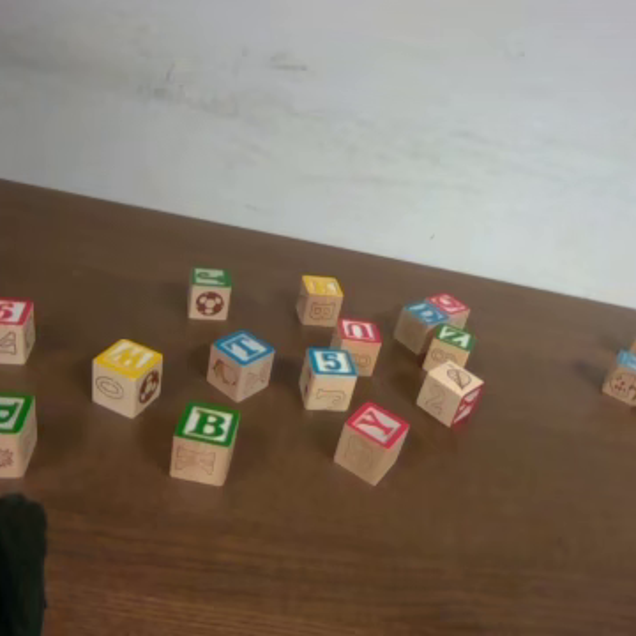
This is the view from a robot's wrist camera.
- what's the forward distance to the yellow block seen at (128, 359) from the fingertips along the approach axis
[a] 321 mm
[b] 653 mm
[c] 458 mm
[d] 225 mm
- d
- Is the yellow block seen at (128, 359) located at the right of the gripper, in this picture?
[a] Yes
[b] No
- b
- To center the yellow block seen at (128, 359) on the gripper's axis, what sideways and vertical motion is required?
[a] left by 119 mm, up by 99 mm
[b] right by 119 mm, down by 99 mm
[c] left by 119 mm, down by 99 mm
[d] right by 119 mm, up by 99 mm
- c
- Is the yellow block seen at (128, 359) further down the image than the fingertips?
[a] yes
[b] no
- b
